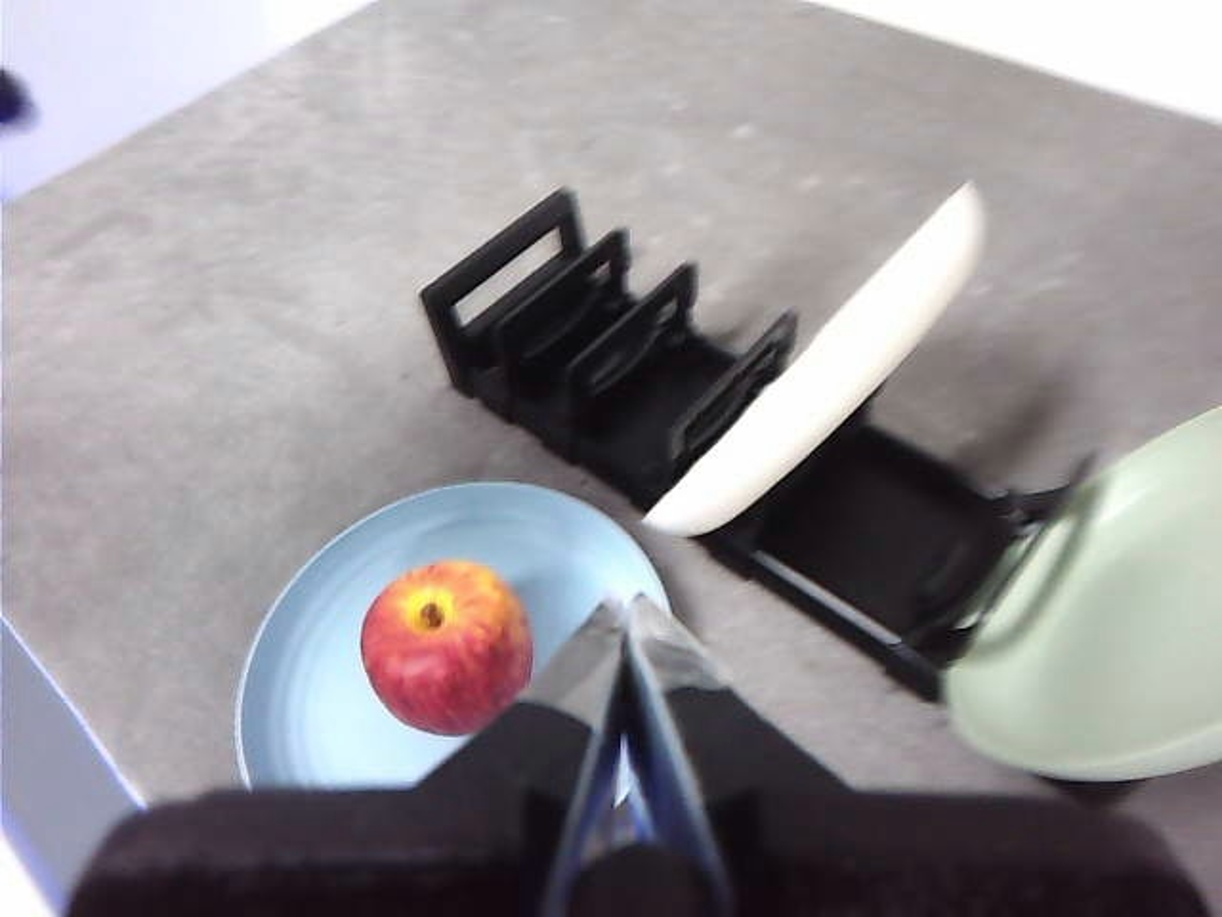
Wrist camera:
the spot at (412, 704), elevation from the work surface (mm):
55
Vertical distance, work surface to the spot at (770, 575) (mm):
16
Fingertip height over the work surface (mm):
267
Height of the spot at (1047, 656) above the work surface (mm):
30
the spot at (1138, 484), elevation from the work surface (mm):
48
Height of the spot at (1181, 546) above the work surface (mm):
60
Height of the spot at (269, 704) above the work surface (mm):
16
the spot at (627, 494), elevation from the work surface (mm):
0
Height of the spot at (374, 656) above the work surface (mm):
67
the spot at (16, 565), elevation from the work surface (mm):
0
